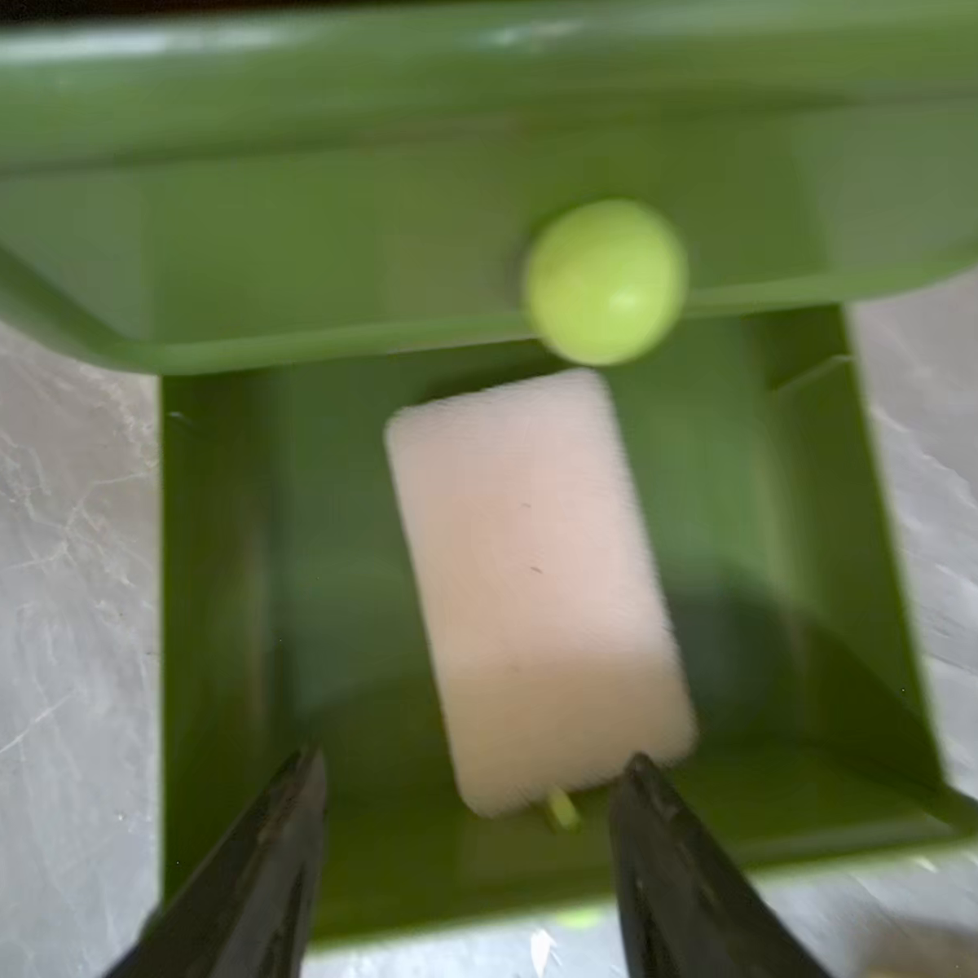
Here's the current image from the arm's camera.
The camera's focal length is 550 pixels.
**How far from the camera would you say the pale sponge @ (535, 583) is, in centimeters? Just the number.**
16.2

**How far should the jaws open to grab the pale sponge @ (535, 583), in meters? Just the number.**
0.072

